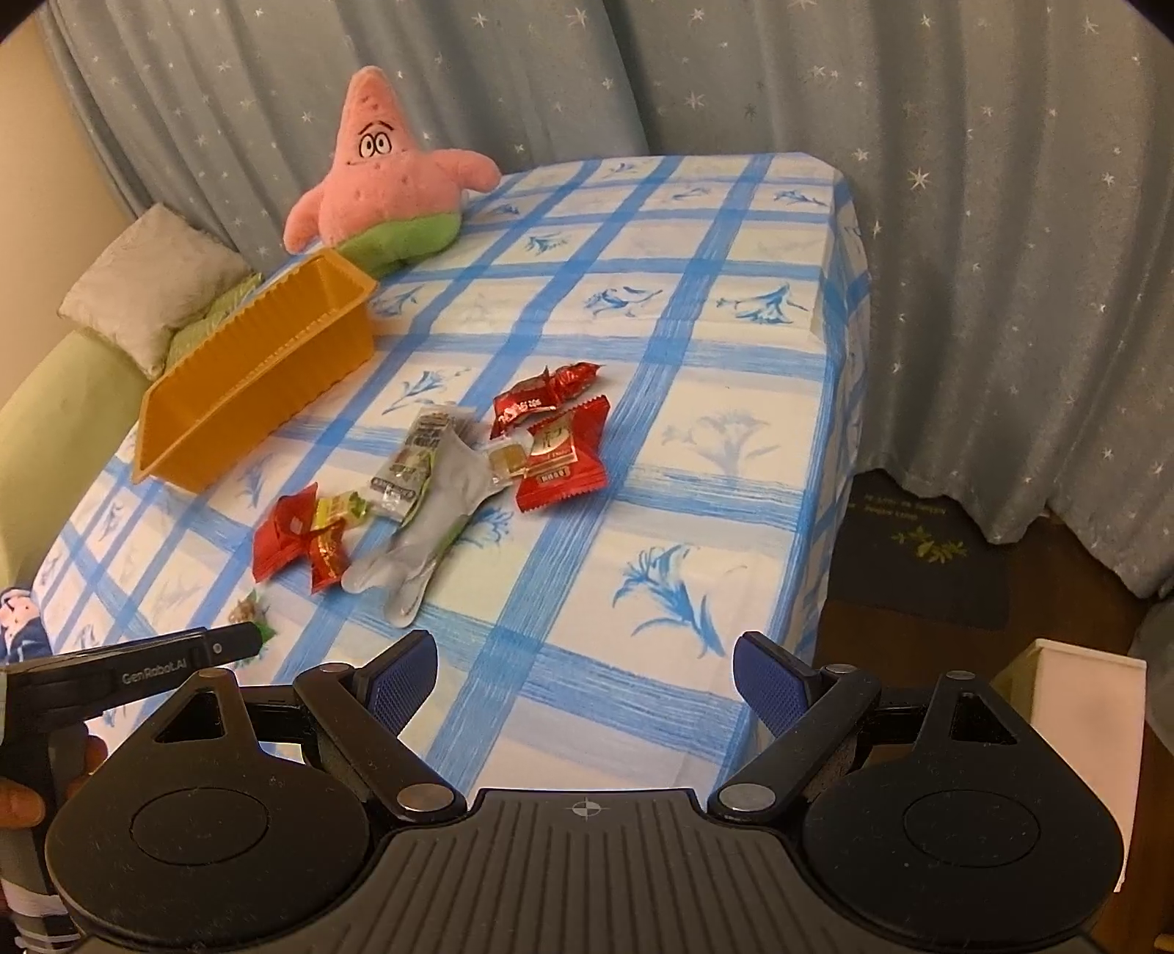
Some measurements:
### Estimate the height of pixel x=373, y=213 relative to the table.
90 mm

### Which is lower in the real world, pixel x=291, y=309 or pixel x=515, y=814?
Pixel x=291, y=309

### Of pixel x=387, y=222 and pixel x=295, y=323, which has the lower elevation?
Pixel x=295, y=323

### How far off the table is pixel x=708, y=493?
0 mm

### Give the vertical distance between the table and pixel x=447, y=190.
72 mm

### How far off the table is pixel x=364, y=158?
146 mm

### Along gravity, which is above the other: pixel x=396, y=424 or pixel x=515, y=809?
Pixel x=515, y=809

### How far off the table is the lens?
220 mm

